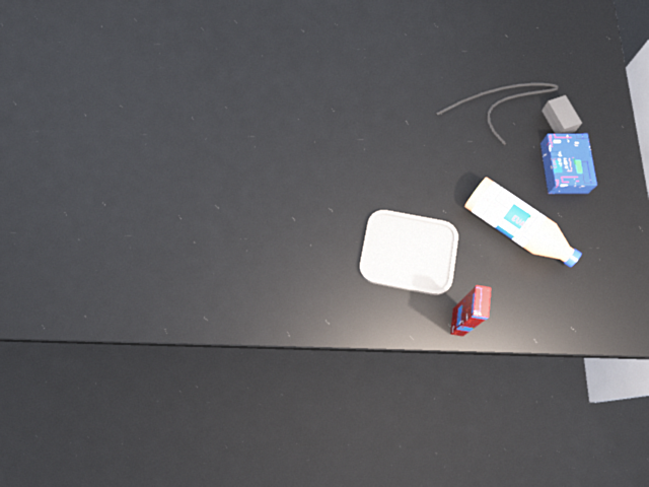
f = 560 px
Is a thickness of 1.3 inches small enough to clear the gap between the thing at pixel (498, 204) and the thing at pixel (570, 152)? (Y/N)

Y.

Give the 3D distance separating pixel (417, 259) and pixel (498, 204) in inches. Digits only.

6.6

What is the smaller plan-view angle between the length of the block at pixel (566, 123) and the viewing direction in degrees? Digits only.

20

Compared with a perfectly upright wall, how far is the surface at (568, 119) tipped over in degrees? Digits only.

90

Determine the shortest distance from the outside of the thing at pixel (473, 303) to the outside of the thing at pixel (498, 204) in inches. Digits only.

5.9

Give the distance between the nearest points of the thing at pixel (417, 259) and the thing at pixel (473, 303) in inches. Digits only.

1.2

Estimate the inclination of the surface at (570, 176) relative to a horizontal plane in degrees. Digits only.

0

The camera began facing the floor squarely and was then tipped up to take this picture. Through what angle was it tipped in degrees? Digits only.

19

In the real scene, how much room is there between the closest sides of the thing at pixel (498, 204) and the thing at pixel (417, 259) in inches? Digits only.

1.6

